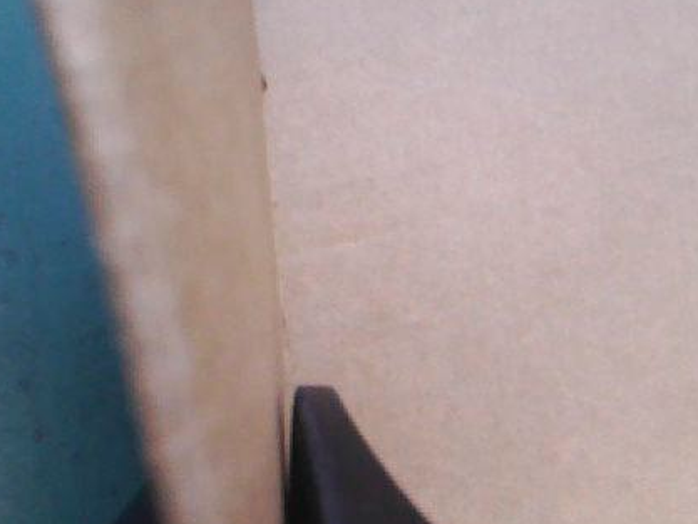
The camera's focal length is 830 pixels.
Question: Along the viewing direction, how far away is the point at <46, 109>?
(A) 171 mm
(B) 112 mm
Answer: (A)

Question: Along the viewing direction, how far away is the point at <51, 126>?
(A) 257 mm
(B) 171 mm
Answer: (B)

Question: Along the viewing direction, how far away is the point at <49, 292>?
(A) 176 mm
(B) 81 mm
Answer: (A)

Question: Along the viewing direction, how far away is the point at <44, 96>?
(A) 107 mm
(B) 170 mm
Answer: (B)

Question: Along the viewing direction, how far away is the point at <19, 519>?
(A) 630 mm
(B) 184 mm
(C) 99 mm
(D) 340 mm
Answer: (B)

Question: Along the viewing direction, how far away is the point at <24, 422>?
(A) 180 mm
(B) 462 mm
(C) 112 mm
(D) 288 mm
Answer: (A)

